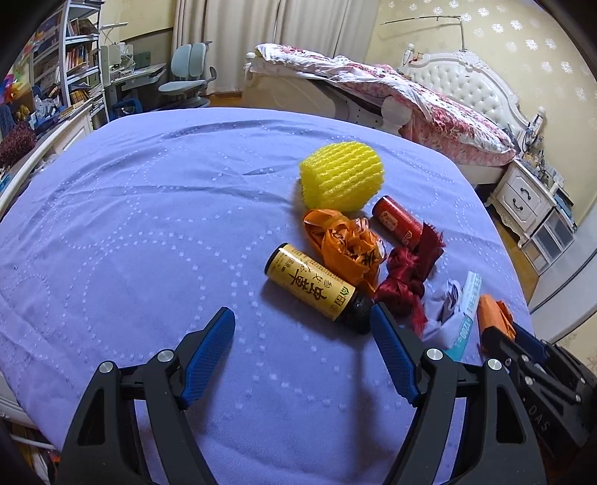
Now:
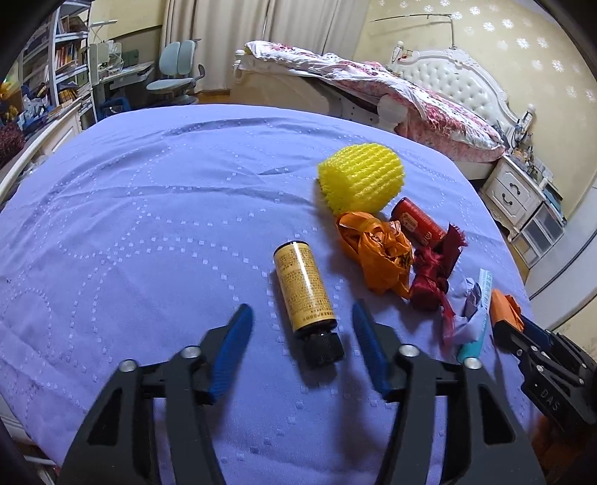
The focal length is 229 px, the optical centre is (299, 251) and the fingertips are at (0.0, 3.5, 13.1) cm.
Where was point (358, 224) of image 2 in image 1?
[322, 221]
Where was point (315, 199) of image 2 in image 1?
[294, 198]
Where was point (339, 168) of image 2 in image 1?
[311, 166]
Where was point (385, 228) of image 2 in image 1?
[350, 225]
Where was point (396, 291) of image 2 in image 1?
[363, 291]
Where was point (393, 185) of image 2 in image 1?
[370, 183]
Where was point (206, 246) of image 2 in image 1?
[185, 240]
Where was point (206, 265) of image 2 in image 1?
[182, 257]
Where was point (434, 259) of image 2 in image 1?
[409, 261]
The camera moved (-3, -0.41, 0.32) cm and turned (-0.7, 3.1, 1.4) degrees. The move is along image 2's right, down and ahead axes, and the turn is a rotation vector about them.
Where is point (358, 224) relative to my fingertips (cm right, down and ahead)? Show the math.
Match in image 1: (322, 221)
Lens distortion: small
Corrected for the turn = (322, 221) rotated by (0.7, -3.1, -1.4) degrees = (309, 218)
Shift in x = 309 - 358 = -49 px
Pixels from centre = 309 - 299 = 10 px
Depth = (focal length * move right - pixels from centre * move ahead) / shift = (229 * (-3) - 10 * 0.32) / (-49) = (-687 - 3.2) / (-49) = -690.2 / (-49) = 14.1 cm
Right of the camera = (x - centre x) * depth / focal length = (358 - 299) * 14.1 / 229 = 3.6 cm
Down from the camera = (y - centre y) * depth / focal length = (224 - 251) * 14.1 / 229 = -1.7 cm
From the fingertips = (right, down, depth) - fingertips = (3.6, -1.7, 14.1) - (0.0, 3.5, 13.1) = (3.6, -5.2, 1.0) cm
If I closed now, would that point be between the fingertips? no
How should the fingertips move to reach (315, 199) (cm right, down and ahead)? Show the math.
Match in image 1: (294, 198)
Lens distortion: small
Corrected for the turn = (294, 198) rotated by (0.7, -3.1, -1.4) degrees = (280, 195)
Shift in x = 280 - 315 = -35 px
Pixels from centre = 280 - 299 = -19 px
Depth = (focal length * move right - pixels from centre * move ahead) / shift = (229 * (-3) - (-19) * 0.32) / (-35) = (-687 - (-6.08)) / (-35) = -680.92 / (-35) = 19.5 cm
Right of the camera = (x - centre x) * depth / focal length = (315 - 299) * 19.5 / 229 = 1.4 cm
Down from the camera = (y - centre y) * depth / focal length = (199 - 251) * 19.5 / 229 = -4.4 cm
From the fingertips = (right, down, depth) - fingertips = (1.4, -4.4, 19.5) - (0.0, 3.5, 13.1) = (1.4, -7.9, 6.4) cm
If I closed now, would that point be between the fingertips? no
